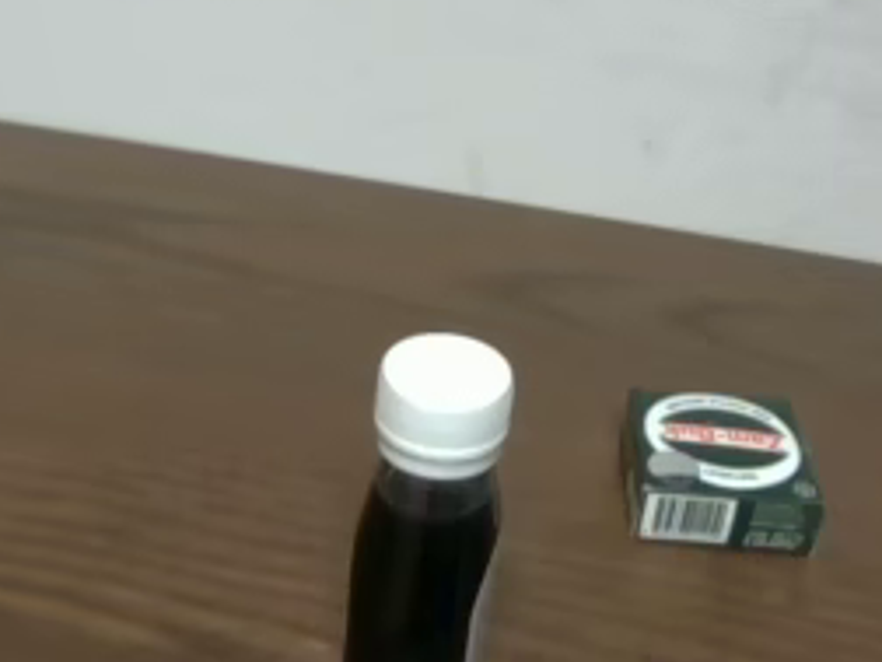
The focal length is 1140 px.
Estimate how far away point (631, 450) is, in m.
0.394
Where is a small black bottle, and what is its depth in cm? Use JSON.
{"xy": [425, 548], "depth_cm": 25.8}
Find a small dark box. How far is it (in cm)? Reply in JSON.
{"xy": [722, 481], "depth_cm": 38.0}
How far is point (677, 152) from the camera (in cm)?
58.9
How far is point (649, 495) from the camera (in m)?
0.380
